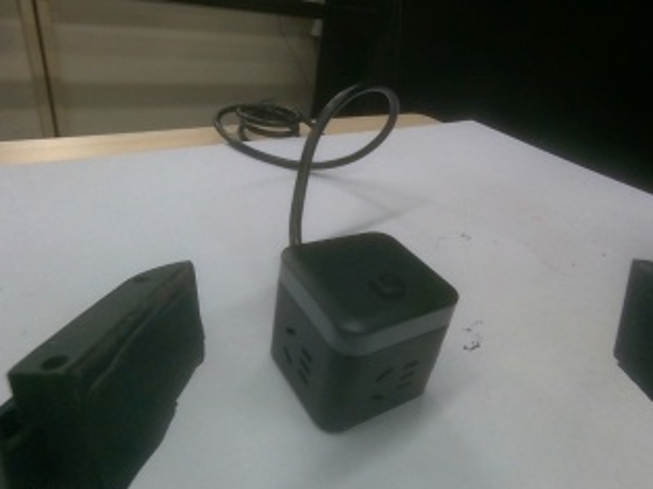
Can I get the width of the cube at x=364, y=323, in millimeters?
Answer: A gripper closing on the cube at x=364, y=323 needs an opening of about 72 millimeters.
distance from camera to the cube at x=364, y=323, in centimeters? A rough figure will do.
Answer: From the viewpoint of this photo, the cube at x=364, y=323 is 16 centimeters away.
